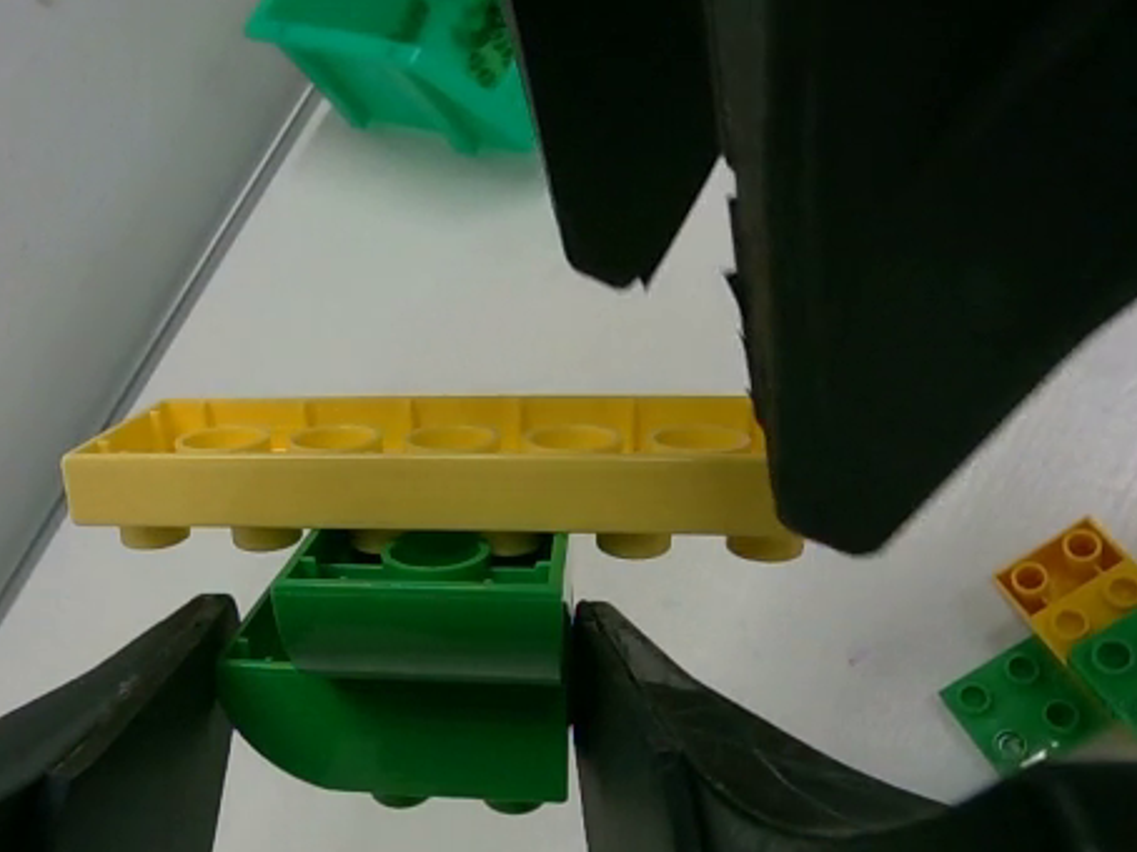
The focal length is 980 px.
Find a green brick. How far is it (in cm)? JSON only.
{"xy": [416, 612], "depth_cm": 11.1}
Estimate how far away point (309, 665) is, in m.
0.12
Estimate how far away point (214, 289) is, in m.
0.59
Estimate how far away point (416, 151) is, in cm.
53.1
